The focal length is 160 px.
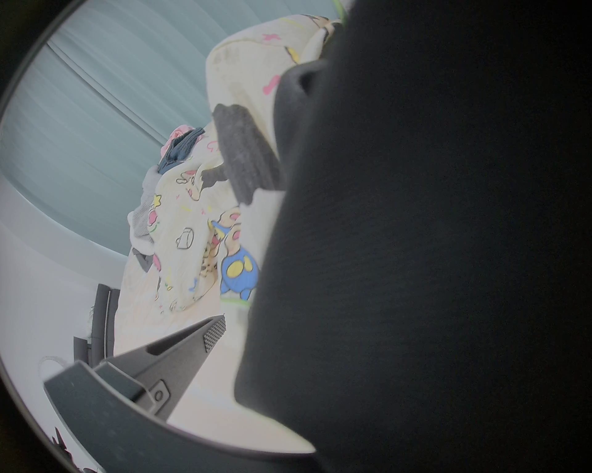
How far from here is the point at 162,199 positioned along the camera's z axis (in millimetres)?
196
